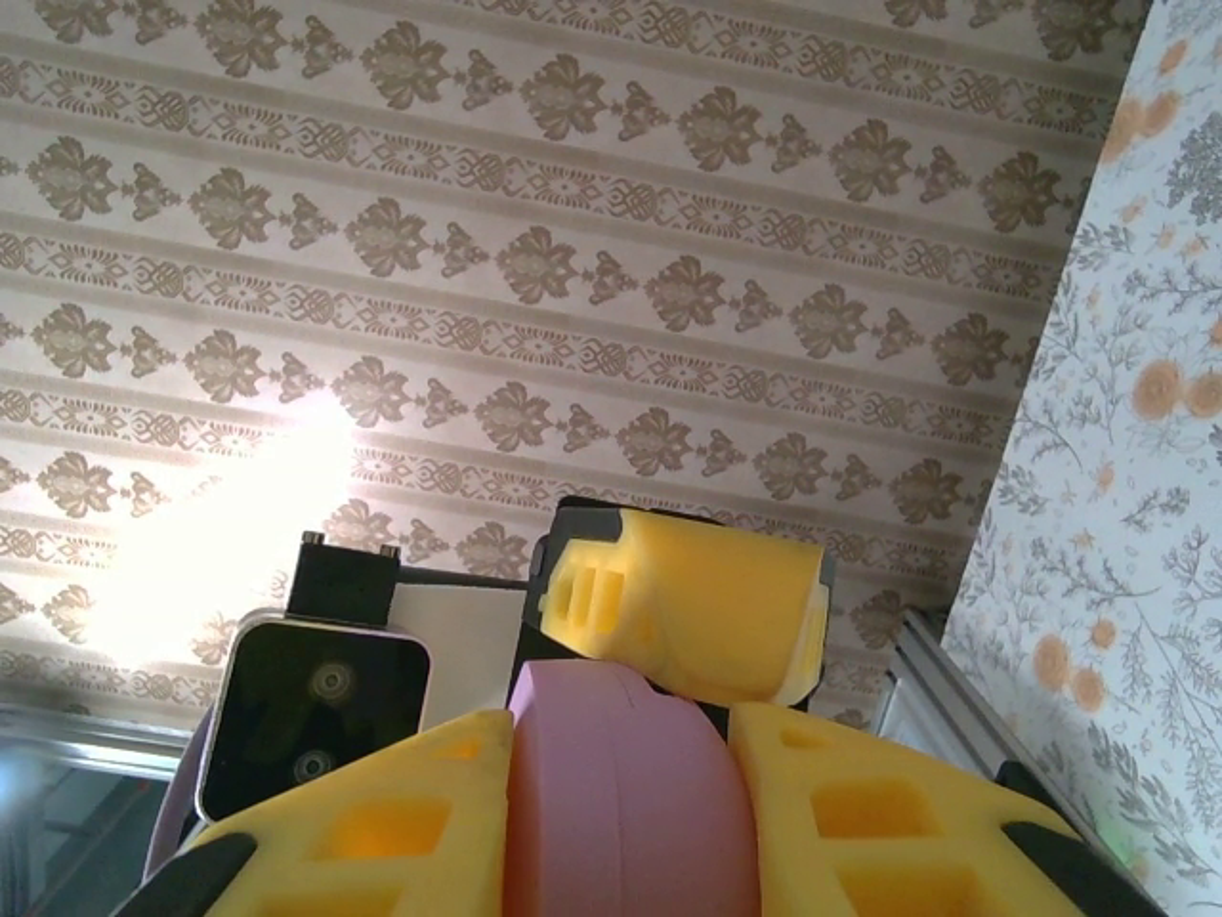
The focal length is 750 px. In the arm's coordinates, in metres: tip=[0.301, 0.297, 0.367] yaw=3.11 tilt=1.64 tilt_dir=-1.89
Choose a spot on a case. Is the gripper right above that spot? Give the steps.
Case: pixel (621, 784)
Spot straight below the gripper: right of the picture
Error right in the picture ≈ 0.008 m (measured parallel to the ground, though from here the point appears left of the landing spot)
Error up in the picture ≈ -0.023 m
Picture right, in the arm's axes = (cos(yaw), sin(yaw)) = (cos(3.11), sin(3.11)) = (-1.000, 0.032)
Picture up, in the arm's axes = (-sin(yaw), cos(yaw)) = (-0.032, -1.000)
Move = error right * picture right + error up * picture up = 0.008 * (-1.000, 0.032) + (-0.023) * (-0.032, -1.000) = (-0.007, 0.023) m
Goal = tip + move = (0.301, 0.297) + (-0.007, 0.023) = (0.294, 0.320) m
Distance to move = sqrt((-0.007)^2 + 0.023^2) = 0.024 m
Lined up (within 0.02 m)? 0.024 >= 0.02, so no
